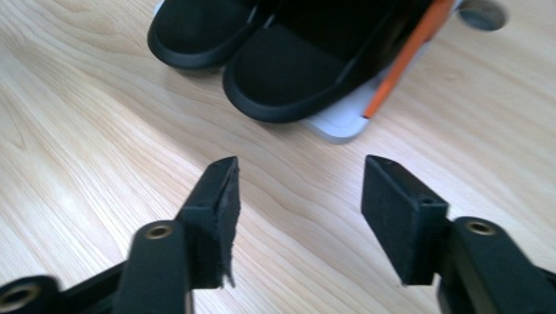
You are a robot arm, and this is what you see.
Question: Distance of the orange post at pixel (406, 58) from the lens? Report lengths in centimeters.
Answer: 20.3 cm

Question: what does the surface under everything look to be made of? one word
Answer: Wood

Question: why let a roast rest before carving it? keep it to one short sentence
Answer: Resting helps the meat hold on to its juices when you cut it.

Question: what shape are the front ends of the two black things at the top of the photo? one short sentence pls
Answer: Their front ends are rounded.

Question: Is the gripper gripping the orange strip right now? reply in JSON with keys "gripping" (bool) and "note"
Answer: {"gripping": false, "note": "The gripper's jaws are open and empty; the orange strip is beyond them, next to the black objects."}

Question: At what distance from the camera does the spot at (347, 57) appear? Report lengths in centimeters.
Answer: 23.1 cm

